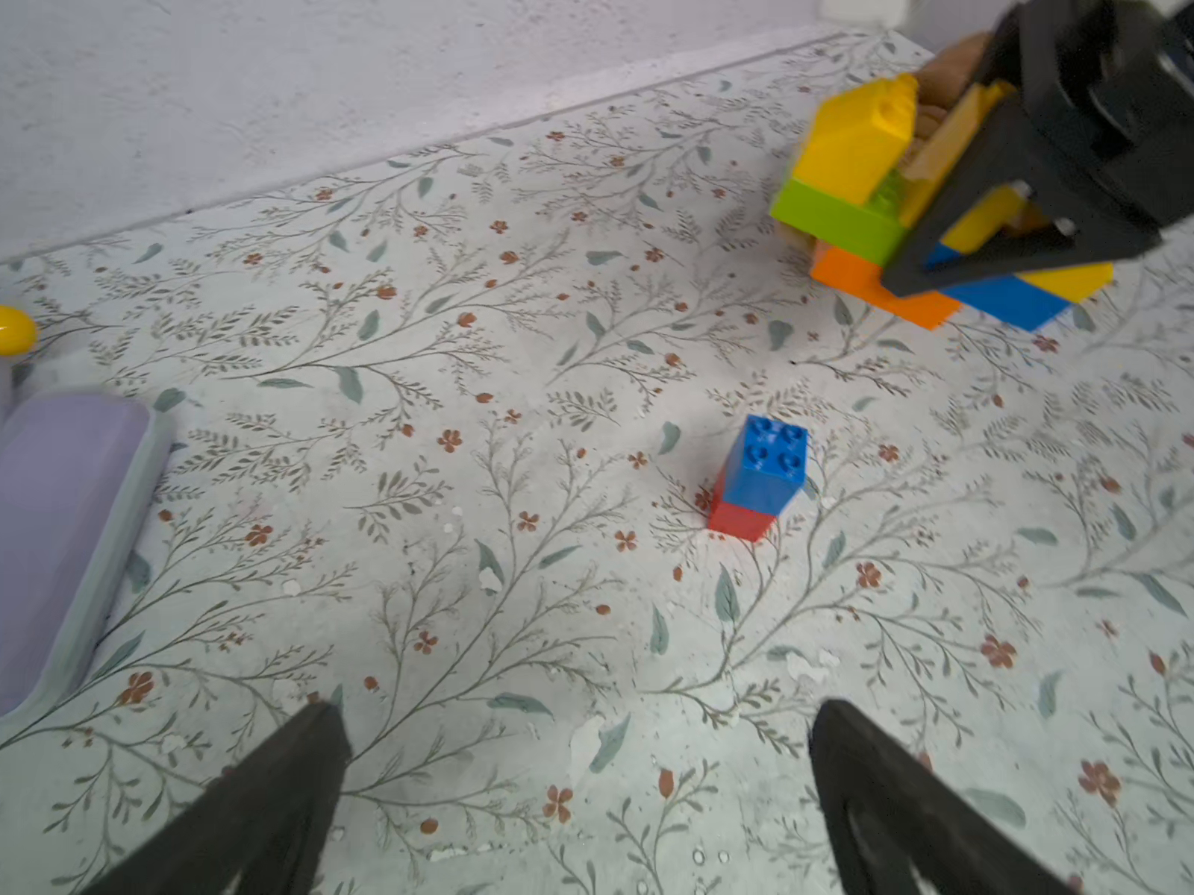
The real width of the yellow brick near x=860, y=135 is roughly 4cm.
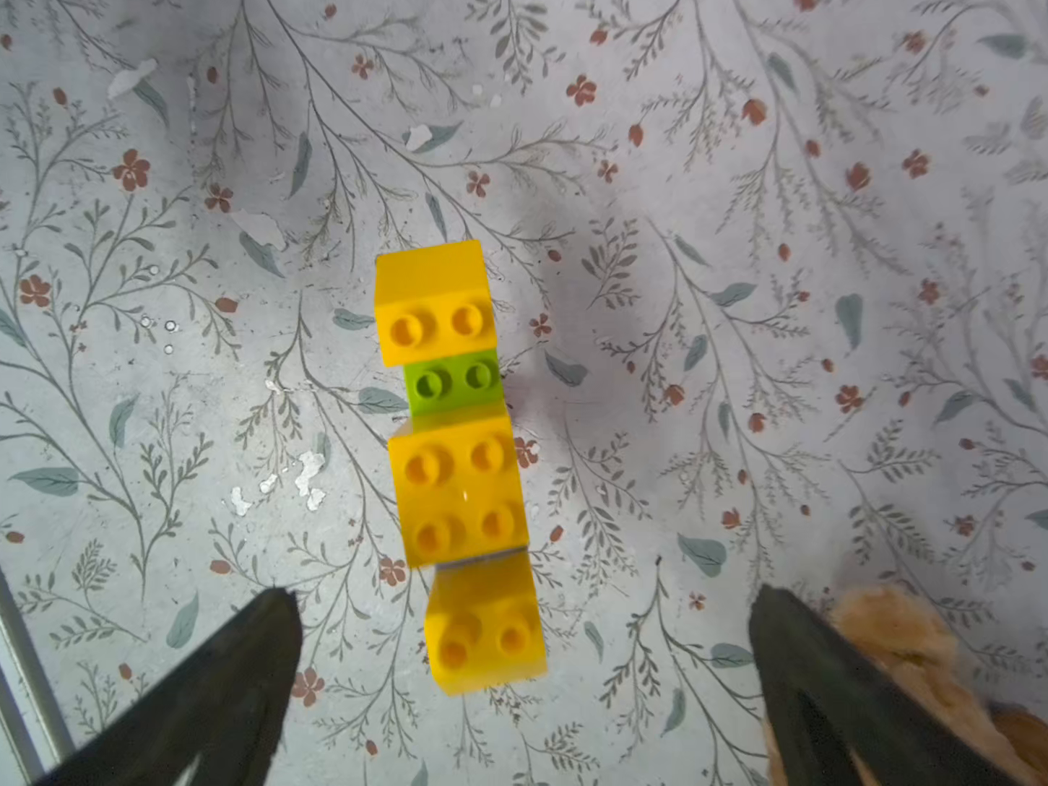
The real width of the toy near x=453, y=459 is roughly 3cm.
